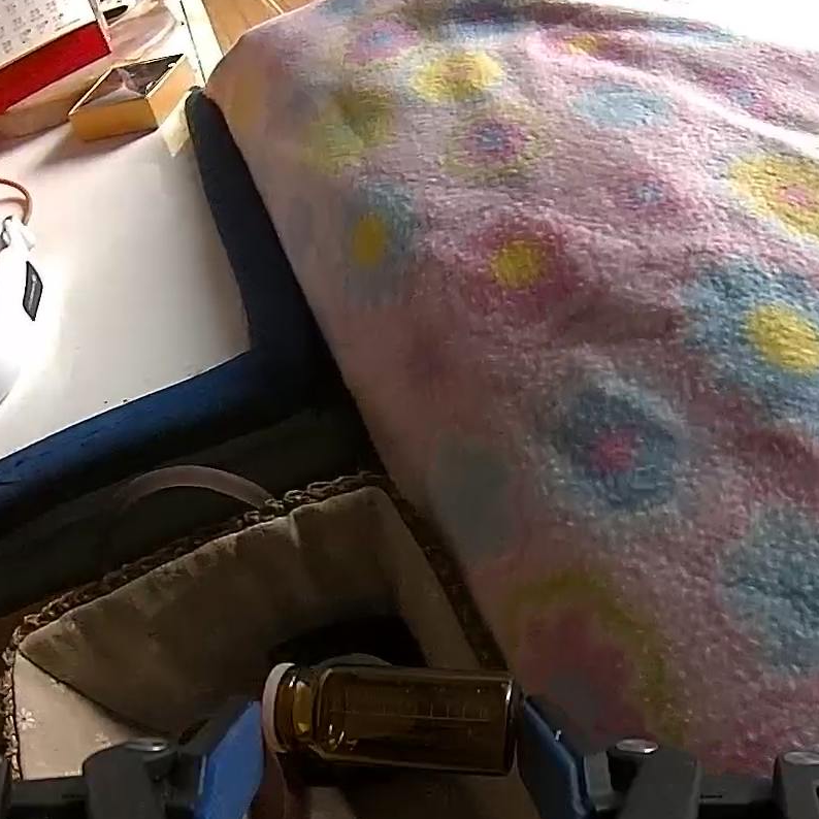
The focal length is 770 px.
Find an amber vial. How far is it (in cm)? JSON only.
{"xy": [344, 711], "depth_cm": 12.9}
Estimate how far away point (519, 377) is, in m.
0.26
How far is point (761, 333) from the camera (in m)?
0.22
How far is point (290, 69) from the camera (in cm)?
43.1
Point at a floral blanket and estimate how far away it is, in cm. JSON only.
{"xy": [756, 283], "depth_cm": 23.0}
